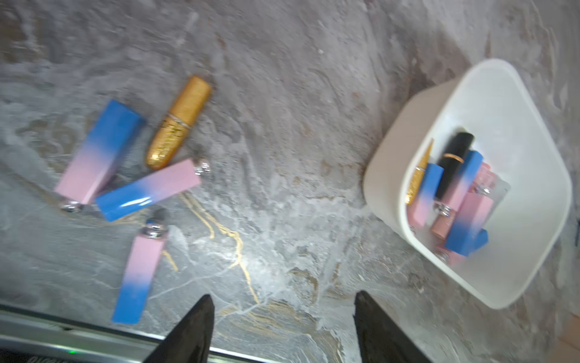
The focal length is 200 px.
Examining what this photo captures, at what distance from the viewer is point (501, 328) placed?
0.364 m

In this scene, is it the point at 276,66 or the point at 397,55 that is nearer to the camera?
the point at 276,66

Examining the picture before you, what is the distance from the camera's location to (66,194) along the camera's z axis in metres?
0.135

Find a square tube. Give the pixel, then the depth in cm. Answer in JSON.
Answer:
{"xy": [140, 273], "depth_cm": 15.6}

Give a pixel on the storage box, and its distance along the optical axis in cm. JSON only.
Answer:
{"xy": [518, 103], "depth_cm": 19.0}

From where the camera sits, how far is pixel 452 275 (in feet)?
0.635

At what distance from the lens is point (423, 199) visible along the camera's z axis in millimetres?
227

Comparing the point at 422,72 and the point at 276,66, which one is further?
the point at 422,72

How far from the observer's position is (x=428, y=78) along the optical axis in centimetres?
22.6

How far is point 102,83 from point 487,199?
38.4 centimetres

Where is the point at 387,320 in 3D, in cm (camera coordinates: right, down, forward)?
(3.7, 4.6, 7.3)

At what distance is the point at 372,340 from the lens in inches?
3.03

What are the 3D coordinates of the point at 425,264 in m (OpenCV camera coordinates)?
(0.191, 0.101, 0.276)

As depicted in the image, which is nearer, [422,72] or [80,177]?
[80,177]

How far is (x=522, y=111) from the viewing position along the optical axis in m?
0.194

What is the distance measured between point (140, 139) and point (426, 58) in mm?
290

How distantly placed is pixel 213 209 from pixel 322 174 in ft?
0.358

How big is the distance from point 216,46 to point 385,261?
279mm

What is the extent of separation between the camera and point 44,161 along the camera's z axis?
5.67 inches
